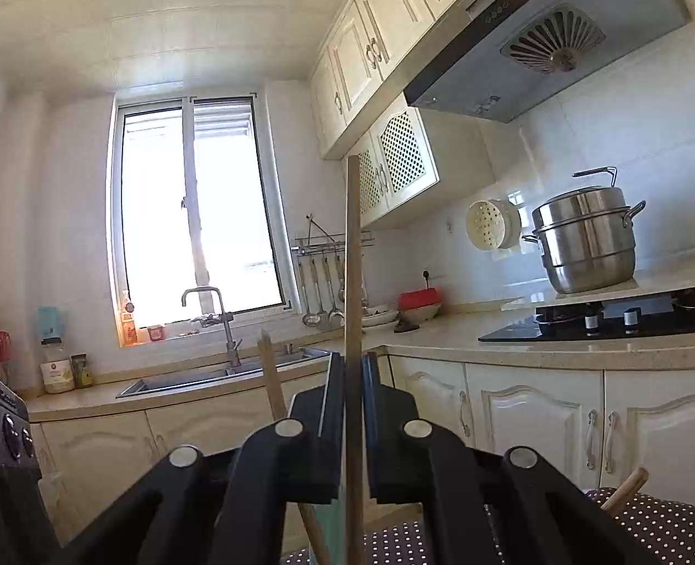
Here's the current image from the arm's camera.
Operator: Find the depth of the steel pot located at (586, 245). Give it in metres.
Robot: 0.672
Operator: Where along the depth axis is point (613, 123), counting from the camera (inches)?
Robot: 29.7
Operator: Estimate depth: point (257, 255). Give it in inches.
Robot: 69.4
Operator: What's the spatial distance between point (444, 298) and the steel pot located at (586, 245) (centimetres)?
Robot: 112.6
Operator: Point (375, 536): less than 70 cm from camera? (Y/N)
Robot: Y
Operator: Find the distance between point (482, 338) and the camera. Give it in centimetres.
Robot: 85.7
